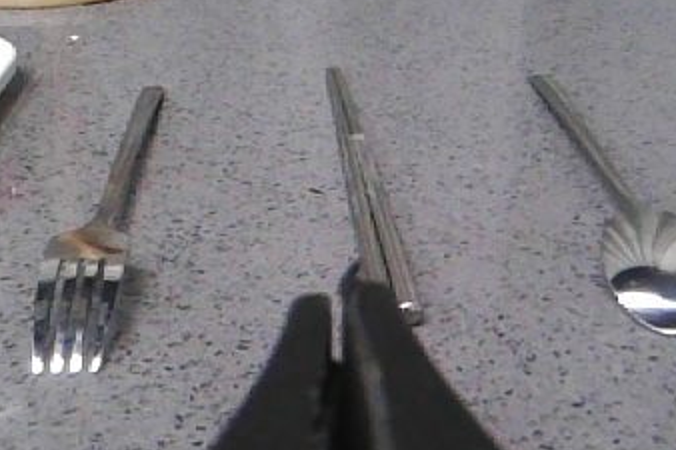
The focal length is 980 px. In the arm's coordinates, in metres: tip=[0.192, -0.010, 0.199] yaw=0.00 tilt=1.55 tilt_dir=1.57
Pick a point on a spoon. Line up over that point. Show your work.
Spoon: pixel (667, 275)
Where the gripper would land: below the picture
Offset right in the picture ≈ 0.096 m
Offset up in the picture ≈ 0.159 m
Picture right, in the arm's axes = (cos(yaw), sin(yaw)) = (cos(0.00), sin(0.00)) = (1.000, 0.000)
Picture up, in the arm's axes = (-sin(yaw), cos(yaw)) = (0.000, 1.000)
Move = offset right × picture right + offset up × picture up = 0.096 × (1.000, 0.000) + 0.159 × (0.000, 1.000) = (0.096, 0.159) m
Target = tip + move = (0.192, -0.010) + (0.096, 0.159) = (0.288, 0.149) m
Length of the move = √(0.096² + 0.159²) = 0.186 m
Lined up already (within 0.02 m)? 0.186 ≥ 0.02, so no
